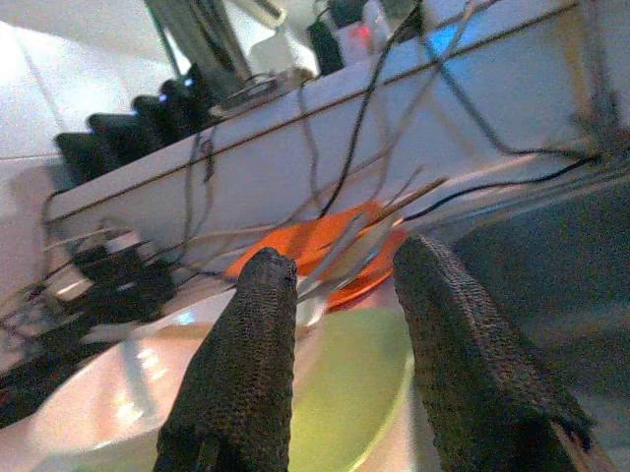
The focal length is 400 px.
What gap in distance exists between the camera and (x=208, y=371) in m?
0.063

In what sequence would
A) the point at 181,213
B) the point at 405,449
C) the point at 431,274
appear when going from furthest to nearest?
1. the point at 181,213
2. the point at 405,449
3. the point at 431,274

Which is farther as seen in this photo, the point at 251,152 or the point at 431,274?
the point at 251,152

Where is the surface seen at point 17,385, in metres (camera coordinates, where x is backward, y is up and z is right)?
(-0.432, -0.164, -0.330)

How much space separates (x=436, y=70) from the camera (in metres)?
0.508

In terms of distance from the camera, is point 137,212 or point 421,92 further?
point 137,212

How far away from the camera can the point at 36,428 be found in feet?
0.646

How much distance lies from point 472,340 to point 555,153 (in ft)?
1.786

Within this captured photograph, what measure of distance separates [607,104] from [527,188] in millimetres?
125

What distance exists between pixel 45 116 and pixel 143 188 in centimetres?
32.6

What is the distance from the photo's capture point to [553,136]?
0.512 m

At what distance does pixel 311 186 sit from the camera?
1.956 ft

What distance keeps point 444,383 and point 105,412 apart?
9.35 inches

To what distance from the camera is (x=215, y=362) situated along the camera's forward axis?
0.208 ft

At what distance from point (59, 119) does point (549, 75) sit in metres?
0.899

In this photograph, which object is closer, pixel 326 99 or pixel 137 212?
pixel 326 99

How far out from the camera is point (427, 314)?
0.255ft

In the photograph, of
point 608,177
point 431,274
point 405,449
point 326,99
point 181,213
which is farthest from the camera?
point 181,213

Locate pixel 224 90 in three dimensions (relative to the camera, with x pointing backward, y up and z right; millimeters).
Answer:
(-656, 242, -155)

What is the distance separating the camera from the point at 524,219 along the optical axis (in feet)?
1.527

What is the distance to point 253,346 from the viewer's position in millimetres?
65

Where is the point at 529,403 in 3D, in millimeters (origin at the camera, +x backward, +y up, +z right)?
(-54, -23, 29)

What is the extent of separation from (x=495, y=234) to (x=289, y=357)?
0.449 m
